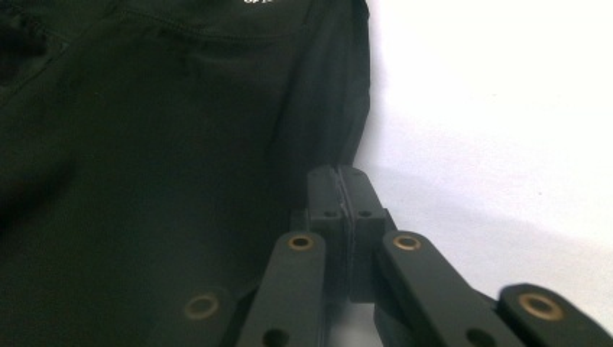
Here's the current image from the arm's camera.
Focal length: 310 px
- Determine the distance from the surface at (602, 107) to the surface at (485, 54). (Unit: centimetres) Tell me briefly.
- That's roughly 5 cm.
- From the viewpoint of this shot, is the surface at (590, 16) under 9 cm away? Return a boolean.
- False
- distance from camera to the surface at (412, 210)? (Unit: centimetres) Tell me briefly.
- The camera is 11 cm from the surface at (412, 210).
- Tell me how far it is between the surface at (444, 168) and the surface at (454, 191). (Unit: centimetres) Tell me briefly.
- Roughly 1 cm in a straight line.
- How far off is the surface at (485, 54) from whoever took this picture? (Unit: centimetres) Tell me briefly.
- It's roughly 14 cm from the lens.
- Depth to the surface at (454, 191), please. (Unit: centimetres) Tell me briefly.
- About 11 cm from the camera.
